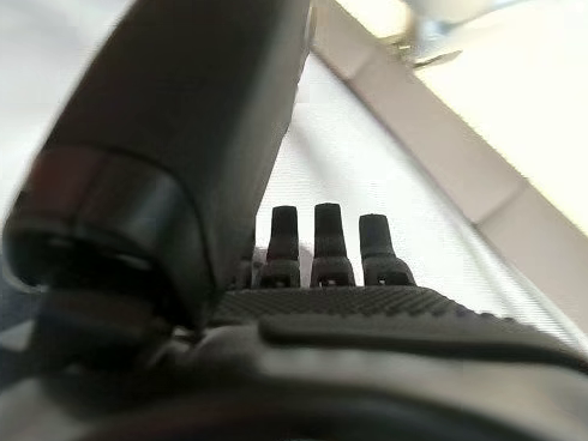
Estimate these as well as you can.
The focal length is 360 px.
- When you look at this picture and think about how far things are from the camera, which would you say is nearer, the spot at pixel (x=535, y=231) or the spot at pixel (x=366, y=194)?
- Looks like the spot at pixel (x=366, y=194).
